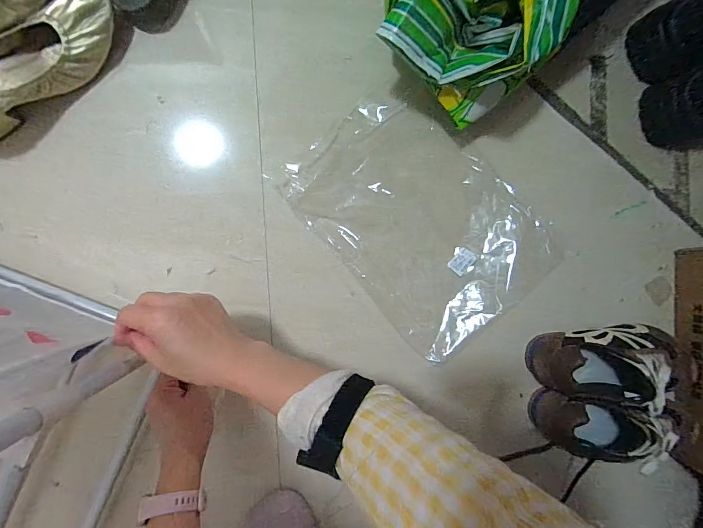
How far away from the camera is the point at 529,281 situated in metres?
0.513

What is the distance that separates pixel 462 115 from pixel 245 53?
0.296 metres

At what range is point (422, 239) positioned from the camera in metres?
0.509

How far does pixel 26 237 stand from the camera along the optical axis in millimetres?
448

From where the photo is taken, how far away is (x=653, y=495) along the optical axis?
559 mm

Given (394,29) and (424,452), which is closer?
(424,452)

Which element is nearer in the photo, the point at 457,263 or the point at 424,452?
the point at 424,452

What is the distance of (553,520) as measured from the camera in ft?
0.661

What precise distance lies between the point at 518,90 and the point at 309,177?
0.970 feet

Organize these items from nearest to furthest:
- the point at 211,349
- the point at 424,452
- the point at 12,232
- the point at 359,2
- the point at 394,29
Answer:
the point at 424,452, the point at 211,349, the point at 394,29, the point at 12,232, the point at 359,2

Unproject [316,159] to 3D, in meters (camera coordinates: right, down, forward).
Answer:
(-0.047, -0.141, 0.480)

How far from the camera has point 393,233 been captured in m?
0.505

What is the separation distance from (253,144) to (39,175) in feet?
0.877

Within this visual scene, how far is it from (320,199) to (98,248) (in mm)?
292

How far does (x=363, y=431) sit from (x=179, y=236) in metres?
0.360

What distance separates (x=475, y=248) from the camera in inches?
19.74

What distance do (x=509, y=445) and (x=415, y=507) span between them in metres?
0.361

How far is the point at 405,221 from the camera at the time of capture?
0.503m

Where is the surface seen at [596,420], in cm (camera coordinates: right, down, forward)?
(35.0, 22.3, 50.8)

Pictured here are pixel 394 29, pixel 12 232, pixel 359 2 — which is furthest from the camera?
pixel 359 2

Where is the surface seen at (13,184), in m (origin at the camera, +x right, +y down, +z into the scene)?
(-0.420, -0.099, 0.442)

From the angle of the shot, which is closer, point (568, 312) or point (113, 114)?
point (113, 114)

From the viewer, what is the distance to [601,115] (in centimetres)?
53.4
